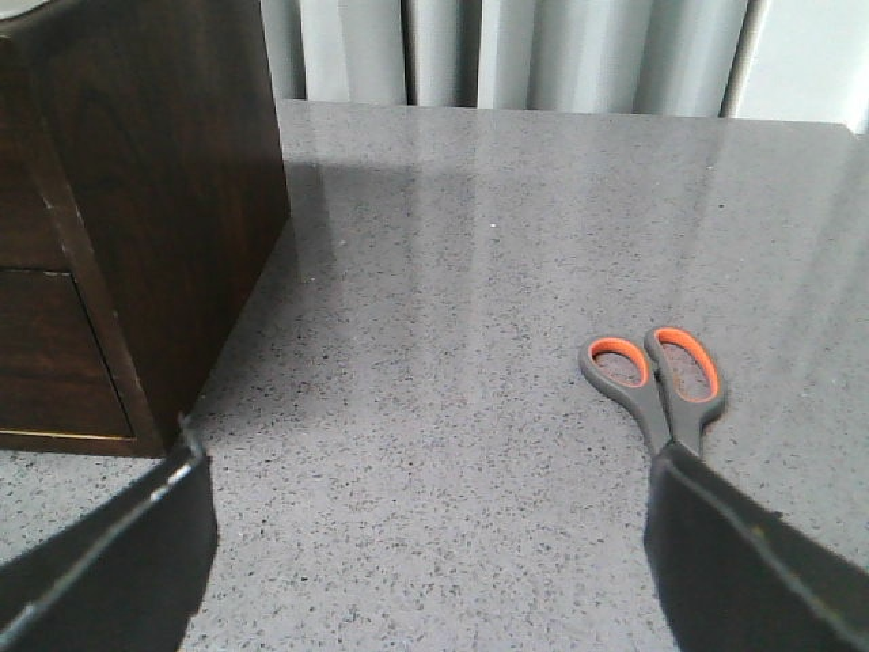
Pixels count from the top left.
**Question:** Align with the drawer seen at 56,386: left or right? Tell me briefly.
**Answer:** From what I can see, left.

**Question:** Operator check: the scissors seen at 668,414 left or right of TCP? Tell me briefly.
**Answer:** I'd say right.

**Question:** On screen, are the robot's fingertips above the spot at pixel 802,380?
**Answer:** No.

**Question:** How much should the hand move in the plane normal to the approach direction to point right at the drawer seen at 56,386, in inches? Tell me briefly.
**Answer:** It's 6.9 inches left and 2.8 inches down.

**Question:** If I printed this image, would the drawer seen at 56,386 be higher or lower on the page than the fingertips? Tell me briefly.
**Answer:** The drawer seen at 56,386 is higher in the image.

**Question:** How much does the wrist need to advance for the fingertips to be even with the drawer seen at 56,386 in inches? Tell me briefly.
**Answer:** That'd be 7.2 inches.

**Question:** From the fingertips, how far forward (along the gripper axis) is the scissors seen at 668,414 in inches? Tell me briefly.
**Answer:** Approximately 8.5 inches.

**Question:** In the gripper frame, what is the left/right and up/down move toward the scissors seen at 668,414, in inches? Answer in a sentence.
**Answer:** It's 4.9 inches right and 4.2 inches down in the gripper's frame.

